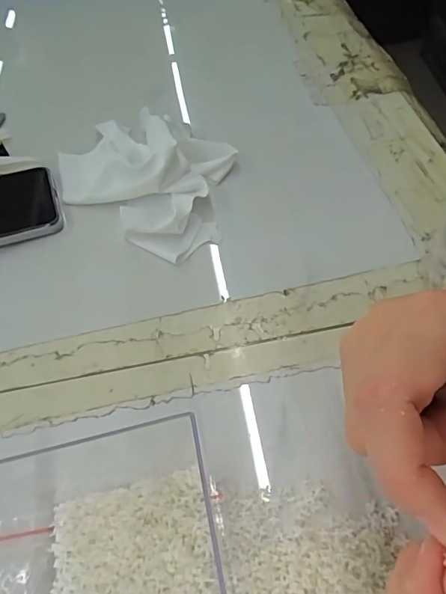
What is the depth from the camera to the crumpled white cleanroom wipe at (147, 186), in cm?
36.1
